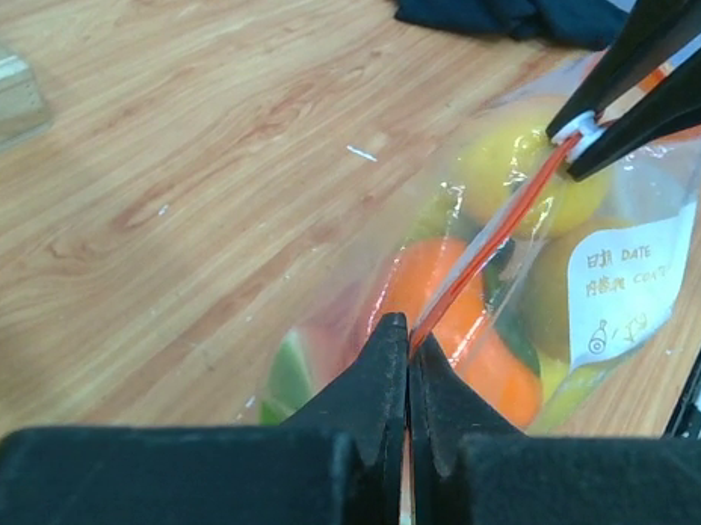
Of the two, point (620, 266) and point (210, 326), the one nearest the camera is point (620, 266).
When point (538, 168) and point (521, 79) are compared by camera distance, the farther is point (521, 79).
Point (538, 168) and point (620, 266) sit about 52 millimeters from each other.
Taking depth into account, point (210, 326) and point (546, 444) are 348 millimeters apart.
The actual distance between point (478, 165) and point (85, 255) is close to 279 millimeters.
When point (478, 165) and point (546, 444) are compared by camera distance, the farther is point (478, 165).
